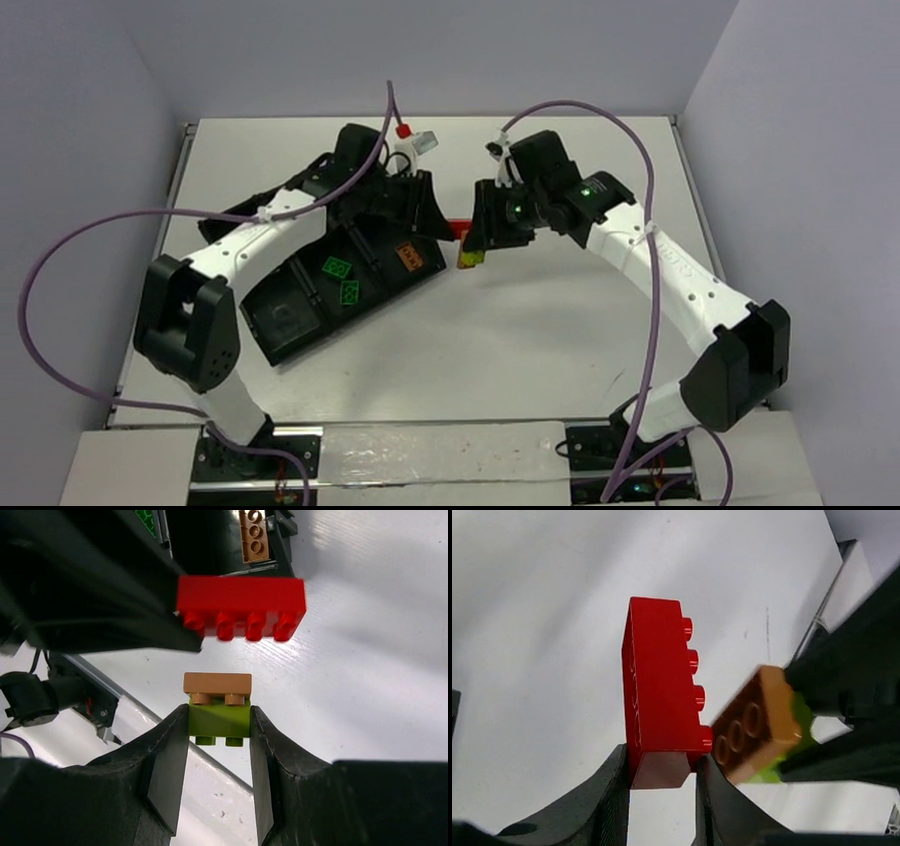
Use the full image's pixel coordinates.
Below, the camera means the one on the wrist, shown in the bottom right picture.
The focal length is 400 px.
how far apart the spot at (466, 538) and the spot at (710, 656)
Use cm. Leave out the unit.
24.9

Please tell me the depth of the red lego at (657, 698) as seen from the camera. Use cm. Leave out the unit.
12.5

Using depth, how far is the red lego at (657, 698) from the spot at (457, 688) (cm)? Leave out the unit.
19.7

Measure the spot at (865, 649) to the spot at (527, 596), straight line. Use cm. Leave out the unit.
23.7

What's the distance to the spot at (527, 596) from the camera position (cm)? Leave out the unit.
29.8

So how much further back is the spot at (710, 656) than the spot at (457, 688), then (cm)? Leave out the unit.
16.8

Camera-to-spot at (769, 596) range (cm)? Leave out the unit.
50.9

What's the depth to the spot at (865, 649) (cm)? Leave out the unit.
15.2

